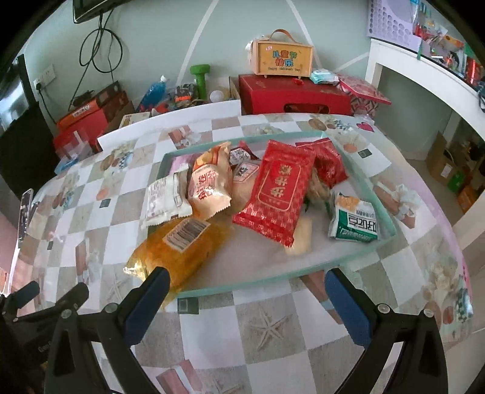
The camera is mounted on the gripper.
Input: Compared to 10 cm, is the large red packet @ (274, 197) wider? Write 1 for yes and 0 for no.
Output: 0
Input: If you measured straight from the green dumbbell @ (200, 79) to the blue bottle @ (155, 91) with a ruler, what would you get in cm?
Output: The distance is about 16.4 cm.
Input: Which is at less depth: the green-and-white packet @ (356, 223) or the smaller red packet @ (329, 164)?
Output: The green-and-white packet is nearer the lens.
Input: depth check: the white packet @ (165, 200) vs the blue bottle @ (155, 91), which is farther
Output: Looks like the blue bottle.
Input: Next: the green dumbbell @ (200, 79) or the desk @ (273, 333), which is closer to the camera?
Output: The desk, by the look of it.
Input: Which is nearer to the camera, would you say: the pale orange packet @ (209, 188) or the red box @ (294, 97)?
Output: It looks like the pale orange packet is nearer.
